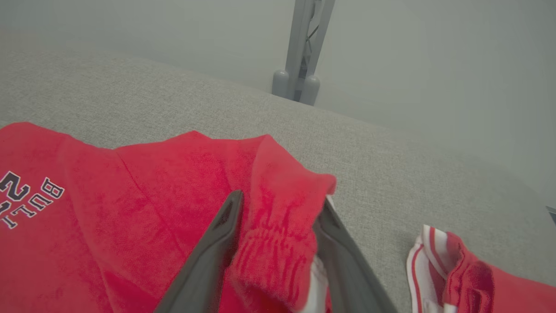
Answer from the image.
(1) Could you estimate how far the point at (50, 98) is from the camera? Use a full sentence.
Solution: The camera sees the point at (50, 98) at a depth of 27.1 centimeters.
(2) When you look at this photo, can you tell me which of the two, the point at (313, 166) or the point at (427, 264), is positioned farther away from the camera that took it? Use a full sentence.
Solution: Of the point at (313, 166) and the point at (427, 264), the one with the larger depth is the point at (313, 166).
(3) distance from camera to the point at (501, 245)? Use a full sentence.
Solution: In camera coordinates, the point at (501, 245) has a depth of 21.5 centimeters.
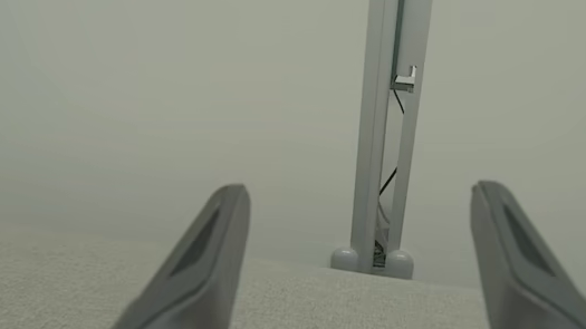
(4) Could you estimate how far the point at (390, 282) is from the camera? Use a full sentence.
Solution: The camera sees the point at (390, 282) at a depth of 46.4 centimeters.
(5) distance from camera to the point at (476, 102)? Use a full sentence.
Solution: In camera coordinates, the point at (476, 102) has a depth of 66.1 centimeters.
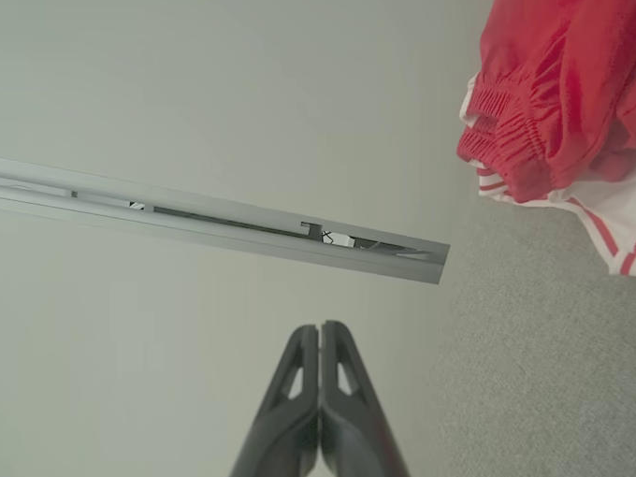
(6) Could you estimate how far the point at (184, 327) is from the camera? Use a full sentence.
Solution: The camera sees the point at (184, 327) at a depth of 76.5 centimeters.
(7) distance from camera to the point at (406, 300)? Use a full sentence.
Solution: In camera coordinates, the point at (406, 300) has a depth of 75.9 centimeters.
